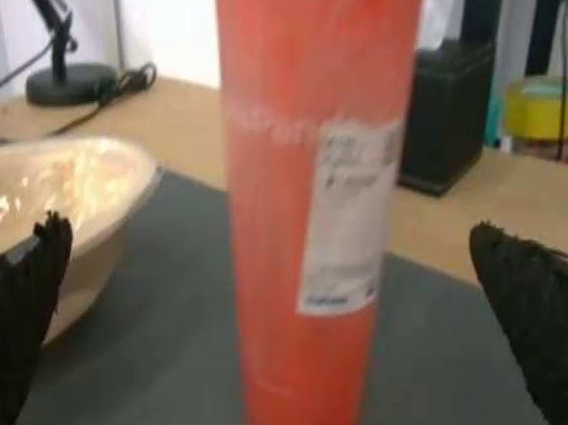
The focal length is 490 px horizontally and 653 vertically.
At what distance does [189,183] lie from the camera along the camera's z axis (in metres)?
0.466

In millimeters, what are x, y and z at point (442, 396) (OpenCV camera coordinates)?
(78, 69, 251)

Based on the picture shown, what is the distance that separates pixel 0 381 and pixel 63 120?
655mm

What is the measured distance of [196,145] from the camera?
582 mm

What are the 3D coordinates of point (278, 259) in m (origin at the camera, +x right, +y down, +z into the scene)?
(-0.003, 0.013, 0.179)

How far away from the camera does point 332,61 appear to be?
0.148 m

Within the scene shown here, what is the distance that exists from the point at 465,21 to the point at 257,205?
0.629 meters

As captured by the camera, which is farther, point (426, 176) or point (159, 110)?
point (159, 110)

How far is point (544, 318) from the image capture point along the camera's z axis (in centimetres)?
10.5

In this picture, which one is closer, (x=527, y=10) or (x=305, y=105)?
(x=305, y=105)

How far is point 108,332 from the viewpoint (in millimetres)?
275

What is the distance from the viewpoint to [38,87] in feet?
2.411

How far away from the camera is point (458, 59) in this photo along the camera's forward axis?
46.6 centimetres

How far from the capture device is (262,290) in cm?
18.8

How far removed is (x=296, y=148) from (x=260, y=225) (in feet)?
0.094

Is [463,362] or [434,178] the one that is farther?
[434,178]

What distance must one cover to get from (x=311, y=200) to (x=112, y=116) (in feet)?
1.875

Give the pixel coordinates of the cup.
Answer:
[314,196]
